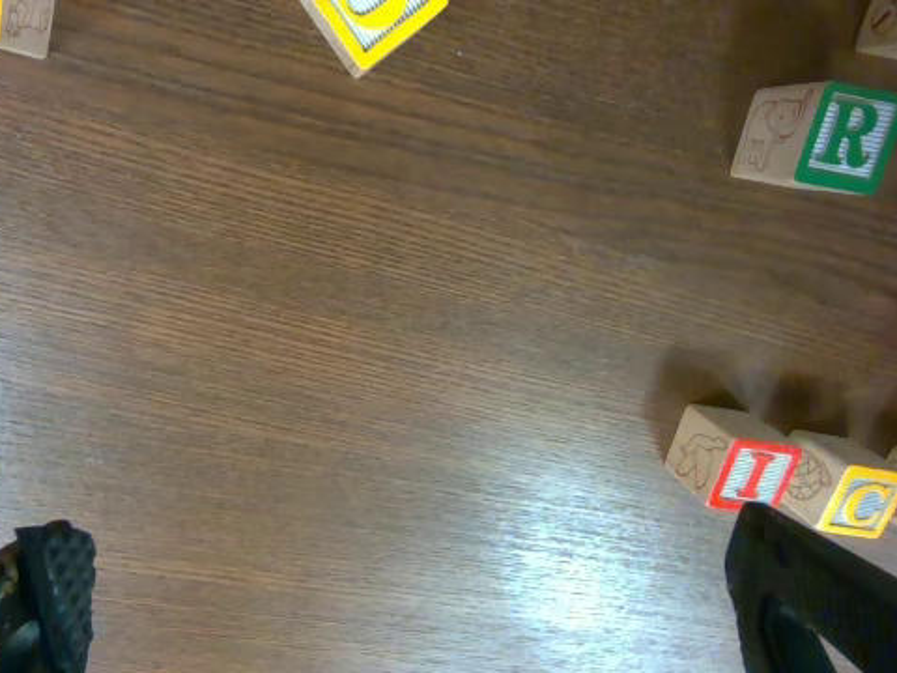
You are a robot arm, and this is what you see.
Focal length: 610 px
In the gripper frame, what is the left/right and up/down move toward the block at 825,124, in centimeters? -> Aligning the claw with the block at 825,124 in gripper coordinates takes 13.3 cm right and 5.0 cm up.
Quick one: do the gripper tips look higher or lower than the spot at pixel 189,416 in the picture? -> The gripper tips are lower in the picture.
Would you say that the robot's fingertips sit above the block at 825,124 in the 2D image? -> No.
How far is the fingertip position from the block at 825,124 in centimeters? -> Measured from the fingertips, the block at 825,124 is 18.9 cm away.
